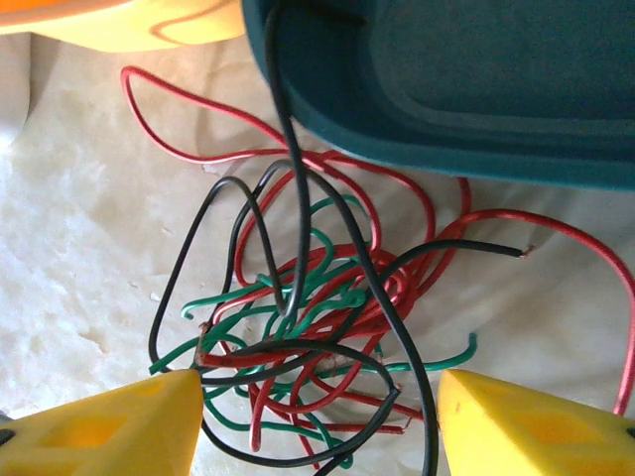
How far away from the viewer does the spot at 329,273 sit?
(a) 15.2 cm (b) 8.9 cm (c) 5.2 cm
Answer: (a)
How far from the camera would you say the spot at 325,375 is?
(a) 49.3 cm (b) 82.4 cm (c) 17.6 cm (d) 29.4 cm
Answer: (c)
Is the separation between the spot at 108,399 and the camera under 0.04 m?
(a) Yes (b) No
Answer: (b)
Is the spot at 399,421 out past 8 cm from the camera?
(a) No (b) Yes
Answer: (b)
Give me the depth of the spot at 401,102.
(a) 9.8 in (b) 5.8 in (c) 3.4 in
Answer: (b)
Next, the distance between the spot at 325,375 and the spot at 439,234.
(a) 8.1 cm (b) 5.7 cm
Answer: (a)
